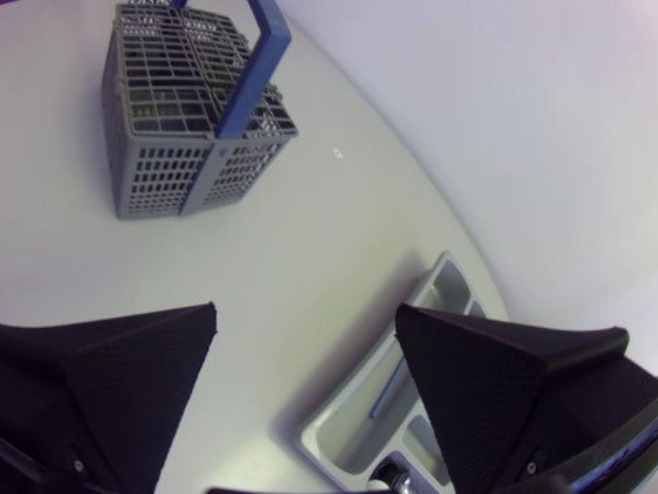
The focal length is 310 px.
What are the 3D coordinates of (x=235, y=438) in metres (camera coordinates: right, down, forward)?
(-0.078, 0.167, 0.224)

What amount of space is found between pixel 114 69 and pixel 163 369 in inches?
10.00

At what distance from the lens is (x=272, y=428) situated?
248mm

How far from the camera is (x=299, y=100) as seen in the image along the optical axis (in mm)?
512

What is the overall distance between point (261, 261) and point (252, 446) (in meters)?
0.188

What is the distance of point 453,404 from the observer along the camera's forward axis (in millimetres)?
69

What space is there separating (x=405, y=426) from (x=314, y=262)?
0.706ft

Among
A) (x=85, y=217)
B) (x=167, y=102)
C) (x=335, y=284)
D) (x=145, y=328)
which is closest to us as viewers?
(x=145, y=328)

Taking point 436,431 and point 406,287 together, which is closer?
point 436,431

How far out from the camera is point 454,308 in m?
0.453

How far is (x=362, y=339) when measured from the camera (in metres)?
0.361

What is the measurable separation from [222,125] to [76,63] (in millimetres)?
312

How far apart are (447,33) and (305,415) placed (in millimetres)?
744

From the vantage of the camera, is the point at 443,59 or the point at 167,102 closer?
the point at 167,102

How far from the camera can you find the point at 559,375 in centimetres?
3.8

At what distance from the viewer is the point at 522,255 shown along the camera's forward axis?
652mm

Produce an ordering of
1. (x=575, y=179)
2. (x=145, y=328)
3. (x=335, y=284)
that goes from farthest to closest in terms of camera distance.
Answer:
(x=575, y=179) > (x=335, y=284) > (x=145, y=328)

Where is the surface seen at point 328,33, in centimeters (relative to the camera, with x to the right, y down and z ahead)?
(0.7, -56.0, 68.4)

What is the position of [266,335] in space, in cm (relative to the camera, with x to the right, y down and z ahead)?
(-5.9, 8.6, 29.0)

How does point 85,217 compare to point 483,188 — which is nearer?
point 85,217

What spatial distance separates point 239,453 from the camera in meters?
0.219

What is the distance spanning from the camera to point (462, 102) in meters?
0.596

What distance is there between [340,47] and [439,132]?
337 millimetres
